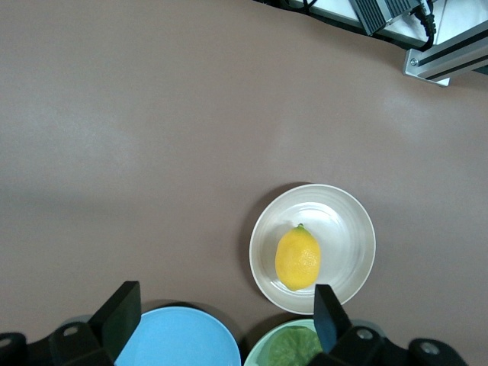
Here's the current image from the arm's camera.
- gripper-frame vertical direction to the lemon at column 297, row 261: down
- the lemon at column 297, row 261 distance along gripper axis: 22 centimetres
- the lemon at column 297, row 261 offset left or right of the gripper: 8 centimetres to the right
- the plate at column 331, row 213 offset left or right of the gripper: 14 centimetres to the right
